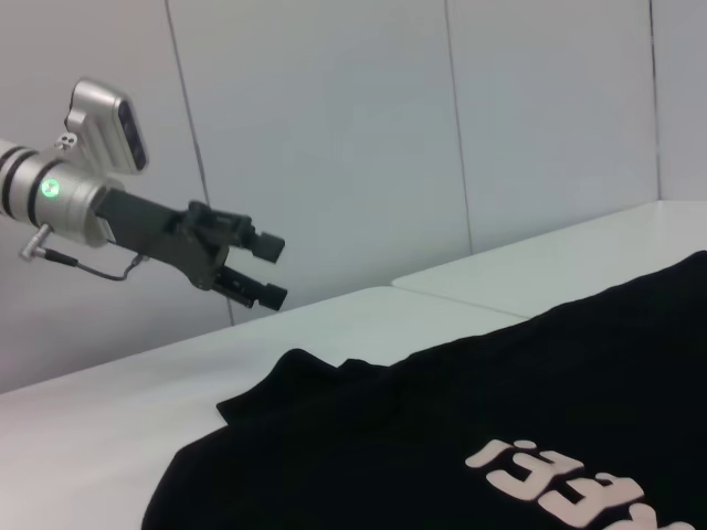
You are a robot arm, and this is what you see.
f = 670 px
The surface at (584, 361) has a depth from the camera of 544 millimetres.
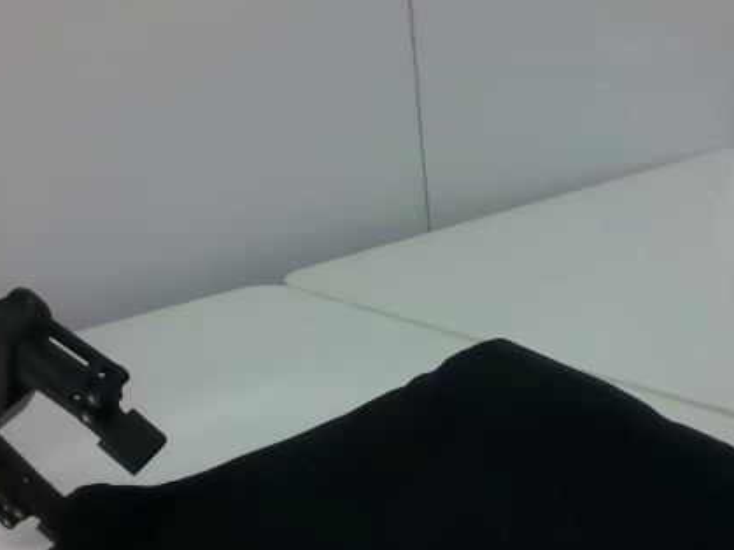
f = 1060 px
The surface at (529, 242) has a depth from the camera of 858 millimetres.
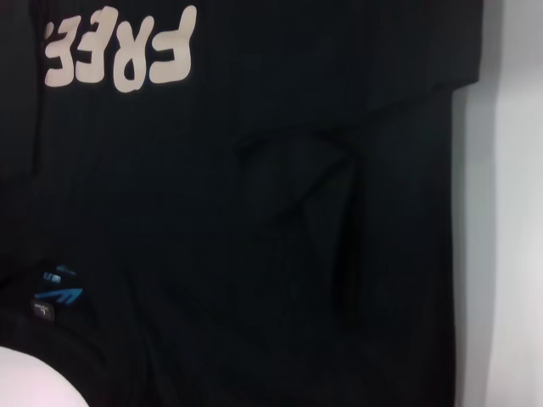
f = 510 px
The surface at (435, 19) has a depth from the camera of 225 millimetres.
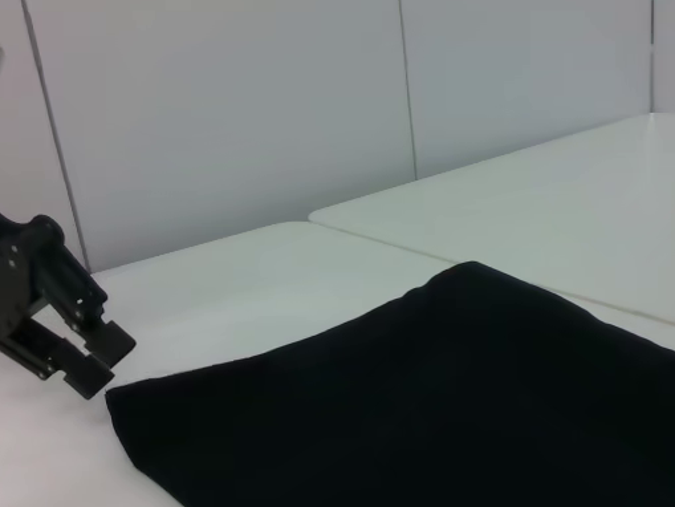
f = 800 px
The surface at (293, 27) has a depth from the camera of 840 millimetres.
